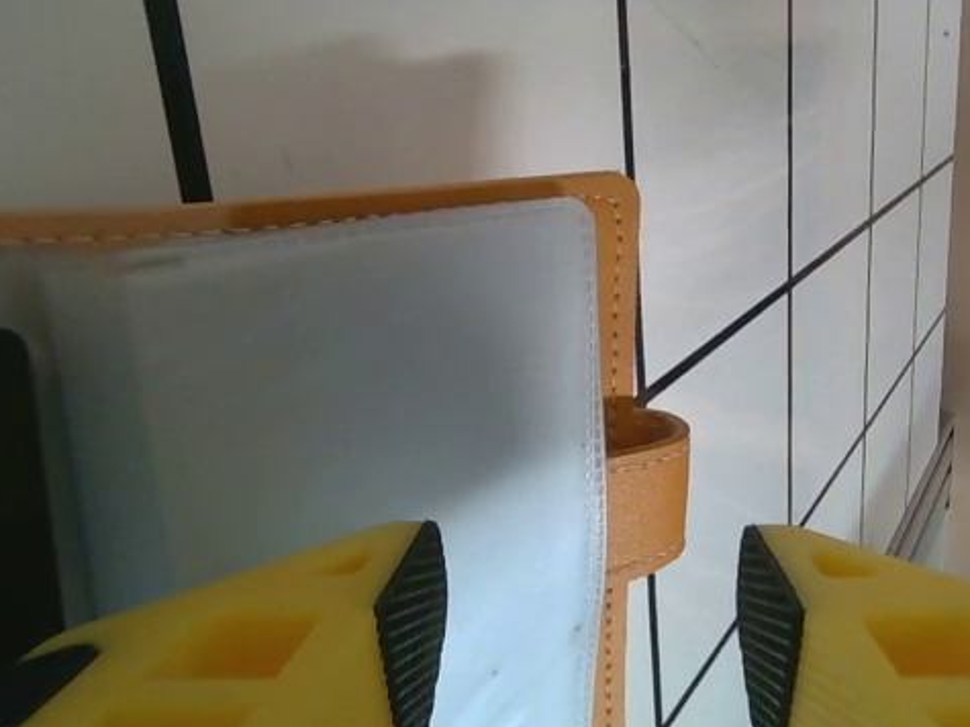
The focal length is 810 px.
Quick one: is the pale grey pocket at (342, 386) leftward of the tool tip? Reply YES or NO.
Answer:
YES.
